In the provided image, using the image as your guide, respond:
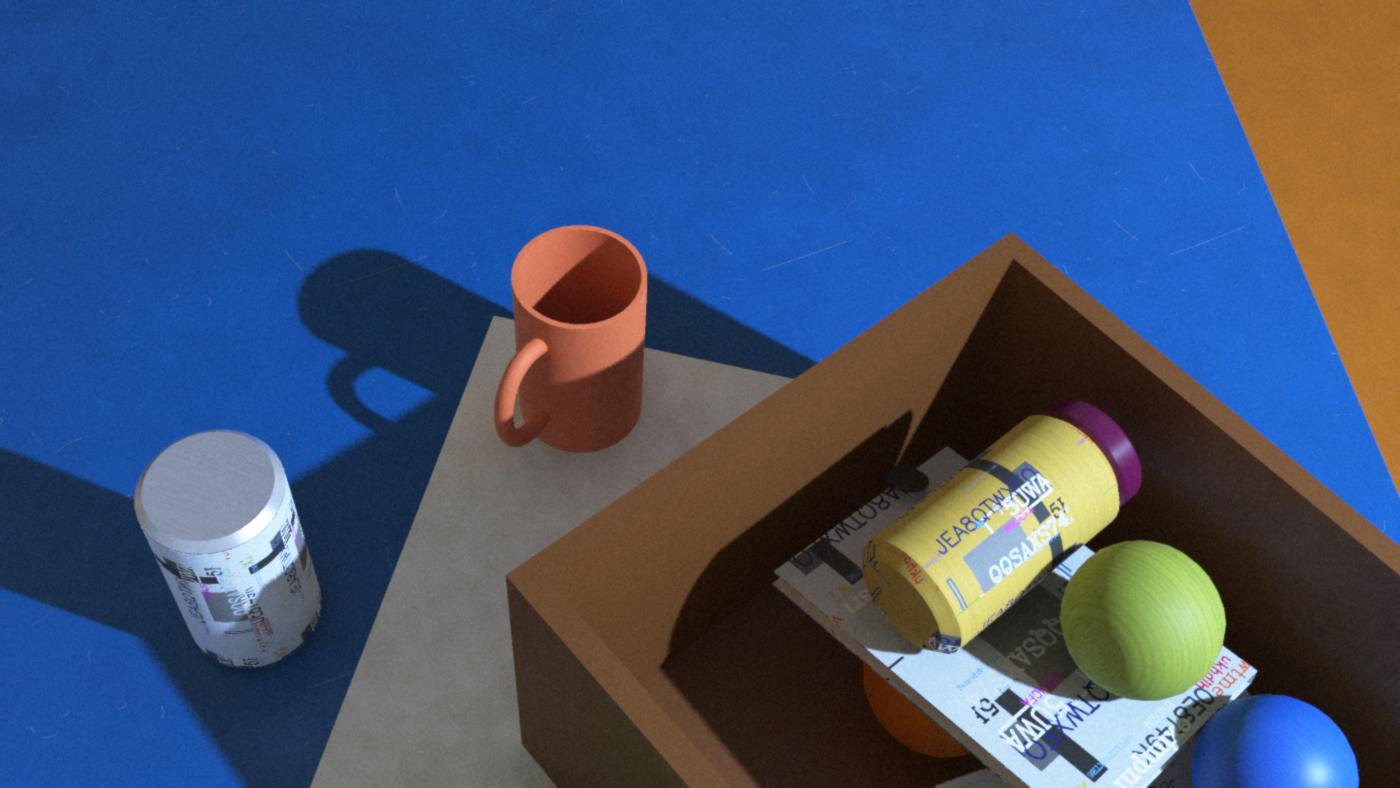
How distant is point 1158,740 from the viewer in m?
0.654

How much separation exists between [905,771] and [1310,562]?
0.215 metres

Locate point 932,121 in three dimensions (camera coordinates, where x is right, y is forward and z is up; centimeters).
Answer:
(15.5, 102.0, 18.2)

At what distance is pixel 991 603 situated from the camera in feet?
2.136

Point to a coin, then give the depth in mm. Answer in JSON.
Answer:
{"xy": [906, 479], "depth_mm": 748}

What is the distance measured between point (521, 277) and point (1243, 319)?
44.9 cm

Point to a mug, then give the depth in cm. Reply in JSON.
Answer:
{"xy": [575, 361], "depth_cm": 78.1}

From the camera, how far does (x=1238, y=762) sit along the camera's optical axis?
630 millimetres

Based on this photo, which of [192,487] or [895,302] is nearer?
[192,487]

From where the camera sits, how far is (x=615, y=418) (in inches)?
32.81

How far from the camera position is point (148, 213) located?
3.066 feet

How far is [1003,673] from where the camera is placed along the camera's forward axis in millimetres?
676

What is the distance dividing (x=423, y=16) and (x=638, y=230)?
0.798 ft

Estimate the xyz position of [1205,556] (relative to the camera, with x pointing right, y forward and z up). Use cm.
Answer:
(24.1, 72.7, -7.7)

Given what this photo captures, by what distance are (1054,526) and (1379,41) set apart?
2.215 metres

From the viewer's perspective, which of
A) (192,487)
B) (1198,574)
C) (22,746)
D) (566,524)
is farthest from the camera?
(566,524)

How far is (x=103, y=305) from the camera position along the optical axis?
89.1 centimetres

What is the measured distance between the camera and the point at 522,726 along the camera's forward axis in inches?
28.61

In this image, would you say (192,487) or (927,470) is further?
(927,470)
